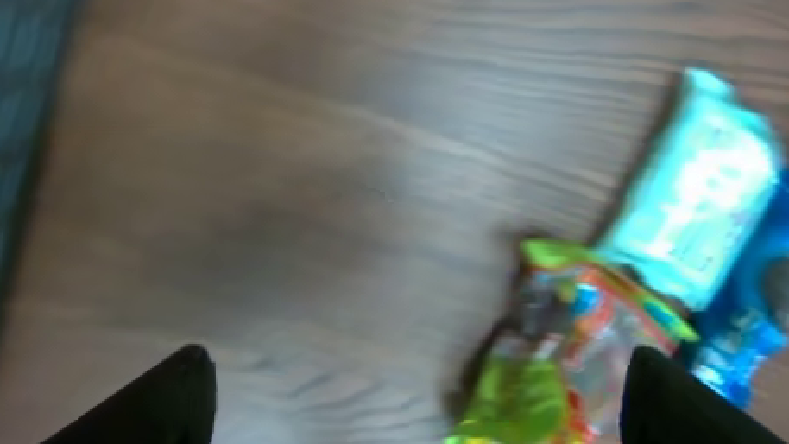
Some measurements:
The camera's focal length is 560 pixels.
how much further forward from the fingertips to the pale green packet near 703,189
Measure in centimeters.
21.7
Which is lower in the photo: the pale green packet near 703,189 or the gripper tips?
the gripper tips
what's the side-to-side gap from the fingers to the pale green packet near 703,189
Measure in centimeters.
16.9 to the right
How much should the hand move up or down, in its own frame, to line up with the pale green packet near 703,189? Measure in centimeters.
7.4 down
